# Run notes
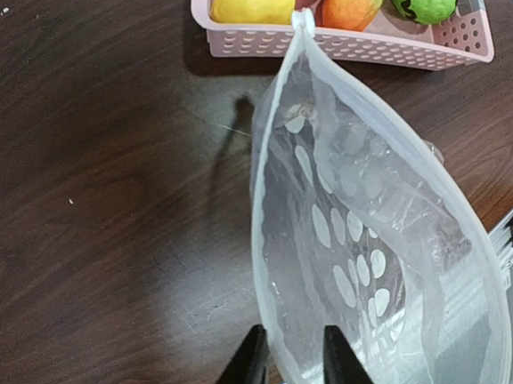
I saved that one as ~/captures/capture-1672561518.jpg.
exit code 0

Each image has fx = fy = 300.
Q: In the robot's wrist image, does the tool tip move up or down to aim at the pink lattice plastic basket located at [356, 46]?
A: up
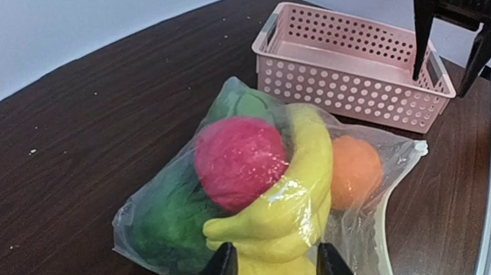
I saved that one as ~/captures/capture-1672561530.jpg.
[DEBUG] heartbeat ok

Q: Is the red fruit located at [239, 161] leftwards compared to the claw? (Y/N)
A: Y
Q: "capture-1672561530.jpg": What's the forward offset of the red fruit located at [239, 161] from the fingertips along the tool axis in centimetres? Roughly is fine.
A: 10cm
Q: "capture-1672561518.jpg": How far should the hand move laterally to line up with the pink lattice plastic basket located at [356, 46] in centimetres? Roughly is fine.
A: 5cm right
